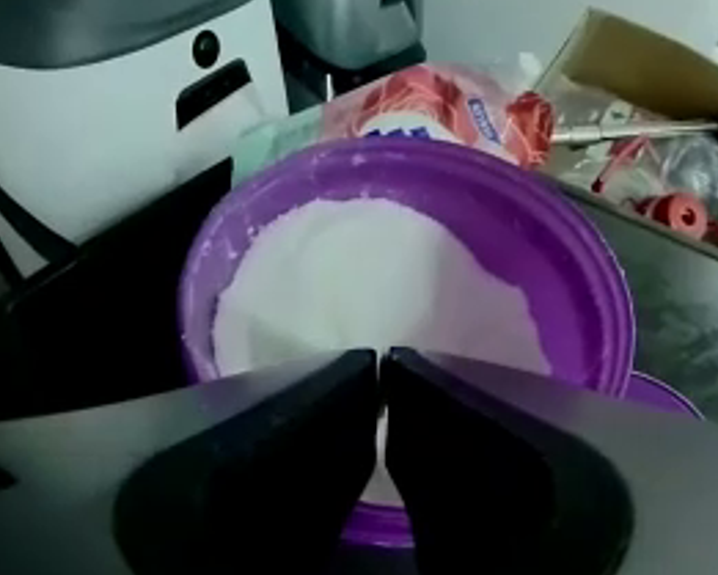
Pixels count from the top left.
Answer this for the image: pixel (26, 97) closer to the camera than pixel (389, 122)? Nope
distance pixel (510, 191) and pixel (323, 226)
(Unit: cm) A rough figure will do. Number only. 10
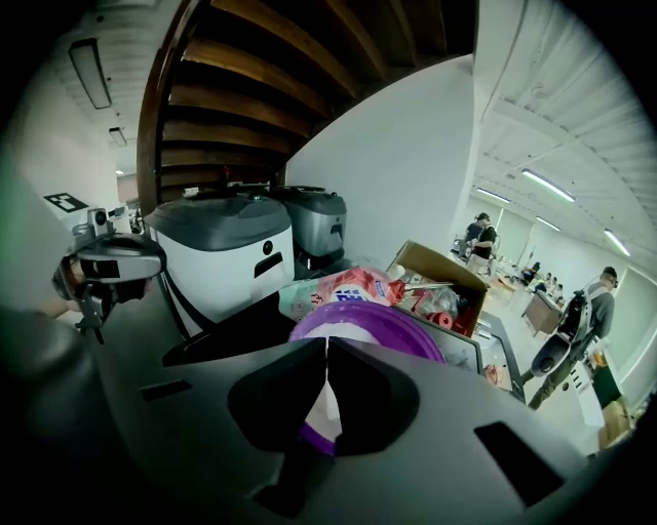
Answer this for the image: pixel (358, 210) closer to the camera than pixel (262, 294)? Nope
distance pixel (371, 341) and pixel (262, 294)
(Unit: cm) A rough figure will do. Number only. 48
